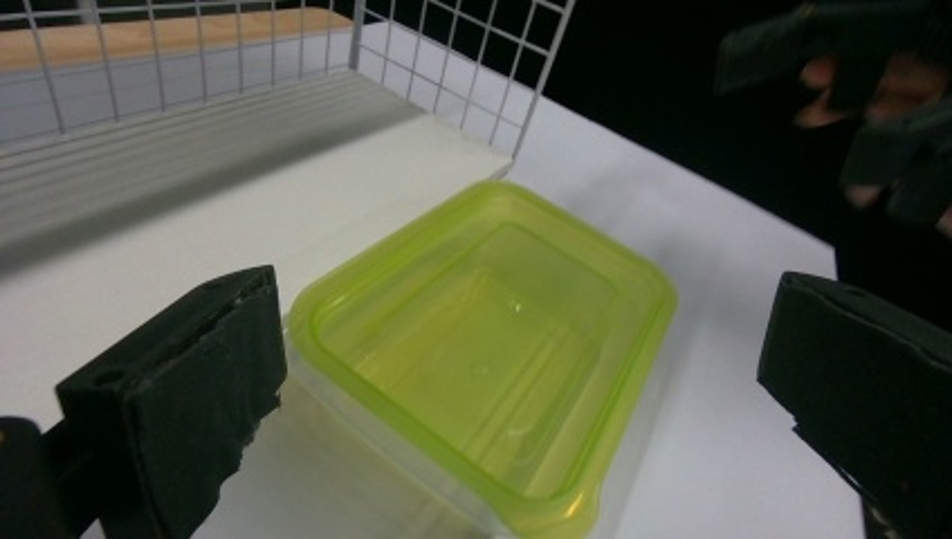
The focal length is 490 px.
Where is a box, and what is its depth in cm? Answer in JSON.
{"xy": [483, 337], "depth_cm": 23.5}
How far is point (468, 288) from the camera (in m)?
0.256
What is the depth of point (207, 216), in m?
0.222
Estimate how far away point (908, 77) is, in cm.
21.4
